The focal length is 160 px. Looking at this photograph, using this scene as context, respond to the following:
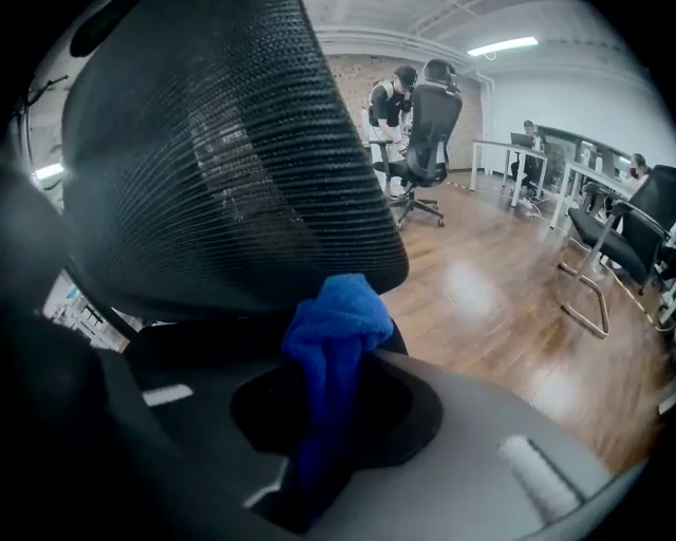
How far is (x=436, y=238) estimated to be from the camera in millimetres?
1079

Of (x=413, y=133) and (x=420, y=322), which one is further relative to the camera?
(x=413, y=133)

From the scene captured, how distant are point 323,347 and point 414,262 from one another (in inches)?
38.52

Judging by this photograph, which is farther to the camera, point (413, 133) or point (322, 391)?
point (413, 133)

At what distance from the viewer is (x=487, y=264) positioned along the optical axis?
79.4 cm

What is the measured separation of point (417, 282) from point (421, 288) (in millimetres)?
49

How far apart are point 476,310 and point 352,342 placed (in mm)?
851

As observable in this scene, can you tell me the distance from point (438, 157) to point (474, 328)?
108.0cm

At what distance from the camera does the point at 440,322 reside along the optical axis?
62.2 centimetres

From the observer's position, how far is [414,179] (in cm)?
99.3

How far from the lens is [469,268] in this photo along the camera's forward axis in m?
0.81

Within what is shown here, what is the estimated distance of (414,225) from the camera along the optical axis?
1.26 m

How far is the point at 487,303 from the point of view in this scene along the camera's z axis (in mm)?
619

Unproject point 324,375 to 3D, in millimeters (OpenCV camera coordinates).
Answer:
(-8, 60, 79)

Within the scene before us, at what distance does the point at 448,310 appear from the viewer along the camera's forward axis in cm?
65.6

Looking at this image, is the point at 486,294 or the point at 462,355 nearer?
the point at 462,355

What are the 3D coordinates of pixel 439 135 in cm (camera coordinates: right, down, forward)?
(66.8, -88.3, 77.7)

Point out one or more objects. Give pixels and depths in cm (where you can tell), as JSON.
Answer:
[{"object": "mesh backrest", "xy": [233, 160]}, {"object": "blue cloth", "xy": [333, 329], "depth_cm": 8.0}]
